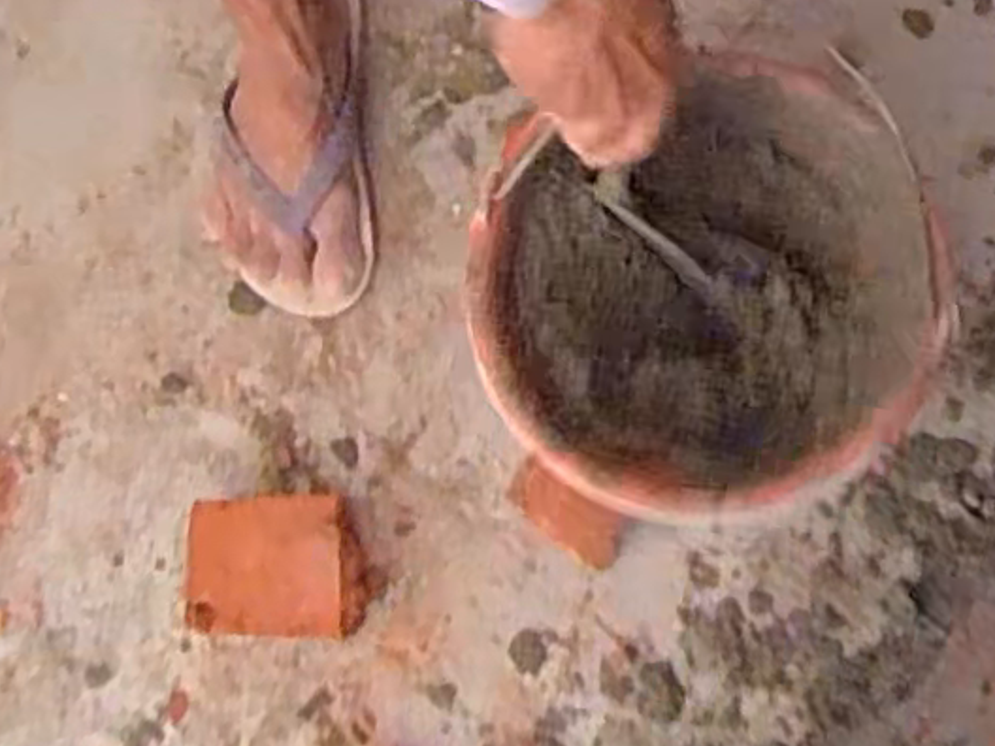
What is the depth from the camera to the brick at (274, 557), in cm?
70.2
